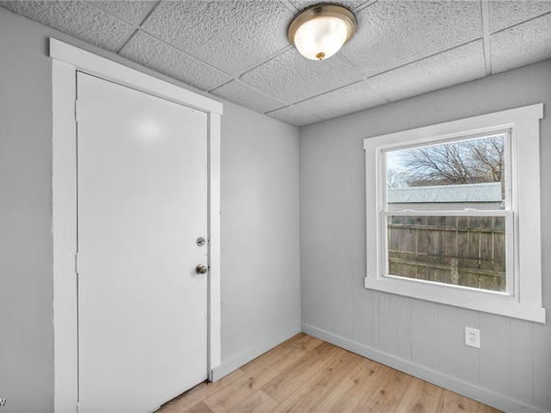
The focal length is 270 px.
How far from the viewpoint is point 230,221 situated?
2.26m

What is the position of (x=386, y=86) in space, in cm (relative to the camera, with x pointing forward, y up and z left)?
(204, 88, -81)

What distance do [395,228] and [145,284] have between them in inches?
79.8

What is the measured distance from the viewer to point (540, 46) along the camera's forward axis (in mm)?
1578

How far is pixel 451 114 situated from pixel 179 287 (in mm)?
2337

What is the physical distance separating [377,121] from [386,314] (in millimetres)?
1668

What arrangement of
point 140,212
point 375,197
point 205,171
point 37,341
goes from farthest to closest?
point 375,197 → point 205,171 → point 140,212 → point 37,341

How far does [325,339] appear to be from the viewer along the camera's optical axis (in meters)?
2.75

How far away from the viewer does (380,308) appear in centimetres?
242

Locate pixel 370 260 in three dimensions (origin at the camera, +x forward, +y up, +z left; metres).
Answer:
(2.46, -0.48, -0.84)

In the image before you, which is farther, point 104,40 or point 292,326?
point 292,326

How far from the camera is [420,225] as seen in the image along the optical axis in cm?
231

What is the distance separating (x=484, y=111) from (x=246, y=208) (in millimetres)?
1880

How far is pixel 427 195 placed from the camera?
2260 mm

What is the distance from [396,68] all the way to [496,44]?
486mm

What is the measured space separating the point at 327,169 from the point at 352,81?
37.7 inches

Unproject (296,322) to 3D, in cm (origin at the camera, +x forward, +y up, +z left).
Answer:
(292, -123, -22)

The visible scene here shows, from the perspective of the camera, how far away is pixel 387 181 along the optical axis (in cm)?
246

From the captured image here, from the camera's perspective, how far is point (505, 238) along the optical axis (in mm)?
1943

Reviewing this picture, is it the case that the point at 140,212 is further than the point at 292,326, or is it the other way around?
the point at 292,326

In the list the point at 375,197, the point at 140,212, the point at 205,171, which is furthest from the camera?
the point at 375,197

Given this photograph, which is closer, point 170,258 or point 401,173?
point 170,258

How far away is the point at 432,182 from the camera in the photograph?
224 centimetres
